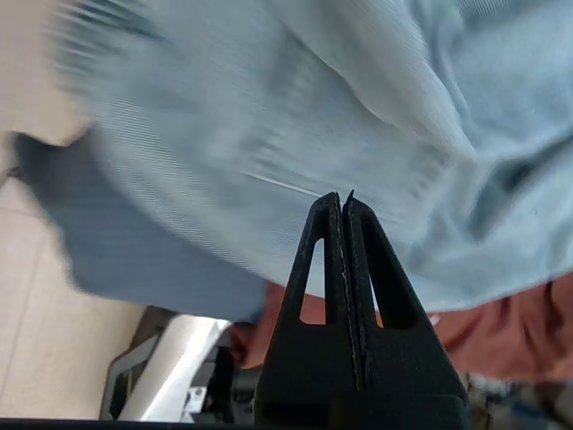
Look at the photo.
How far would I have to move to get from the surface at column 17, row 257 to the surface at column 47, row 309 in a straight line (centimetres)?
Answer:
That's roughly 13.2 centimetres.
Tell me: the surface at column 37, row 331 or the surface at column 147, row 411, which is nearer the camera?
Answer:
The surface at column 147, row 411 is nearer the lens.
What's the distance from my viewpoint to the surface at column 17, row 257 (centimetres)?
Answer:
It's about 84.1 centimetres away.
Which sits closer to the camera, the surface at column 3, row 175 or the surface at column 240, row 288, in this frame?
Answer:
It looks like the surface at column 240, row 288 is nearer.
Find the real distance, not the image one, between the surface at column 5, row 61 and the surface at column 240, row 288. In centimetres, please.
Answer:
They're about 74.6 centimetres apart.
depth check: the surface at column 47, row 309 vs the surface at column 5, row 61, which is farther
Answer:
The surface at column 47, row 309 is the farther one.
